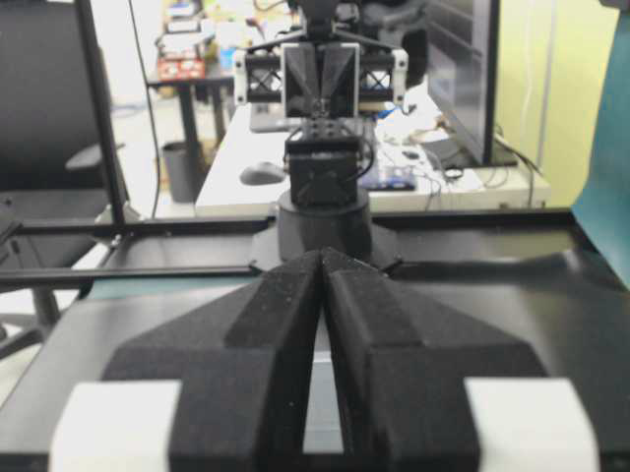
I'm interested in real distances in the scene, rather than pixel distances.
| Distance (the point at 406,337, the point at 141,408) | 3.7 centimetres. |
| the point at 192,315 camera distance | 10.0 centimetres. |
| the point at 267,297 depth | 11.2 centimetres. |
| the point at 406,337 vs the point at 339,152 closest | The point at 406,337. |
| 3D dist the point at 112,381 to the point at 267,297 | 3.6 centimetres. |
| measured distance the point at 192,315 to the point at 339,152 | 61.6 centimetres. |
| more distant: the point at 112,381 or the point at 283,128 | The point at 283,128. |
